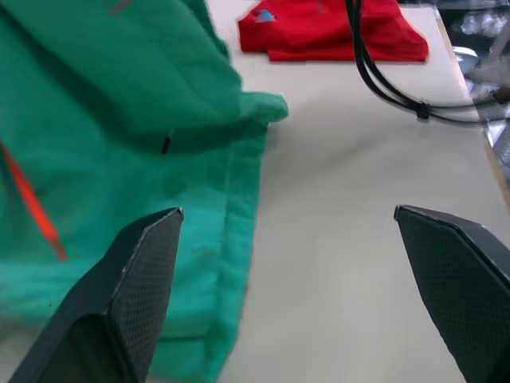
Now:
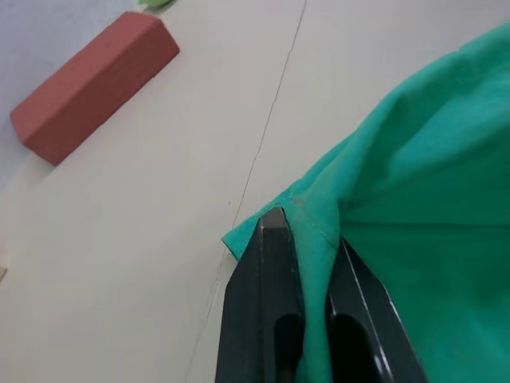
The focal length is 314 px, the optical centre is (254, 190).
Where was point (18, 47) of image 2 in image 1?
out of view
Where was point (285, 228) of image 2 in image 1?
on the gripper
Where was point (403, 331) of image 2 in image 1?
on the gripper
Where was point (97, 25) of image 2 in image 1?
out of view
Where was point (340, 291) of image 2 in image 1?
on the gripper
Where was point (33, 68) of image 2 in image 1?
out of view
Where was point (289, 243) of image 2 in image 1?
on the gripper
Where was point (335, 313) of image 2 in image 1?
on the gripper
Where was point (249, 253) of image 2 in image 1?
on the gripper
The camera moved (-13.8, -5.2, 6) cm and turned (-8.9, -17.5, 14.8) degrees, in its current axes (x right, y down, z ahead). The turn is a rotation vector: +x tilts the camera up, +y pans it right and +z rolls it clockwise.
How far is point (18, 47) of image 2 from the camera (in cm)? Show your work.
In image 1: out of view, so can't triangulate
Depth ≈ 44.0 cm
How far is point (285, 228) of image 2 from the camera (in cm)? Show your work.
In image 1: it moves with the camera, so can't triangulate
Depth ≈ 7.1 cm
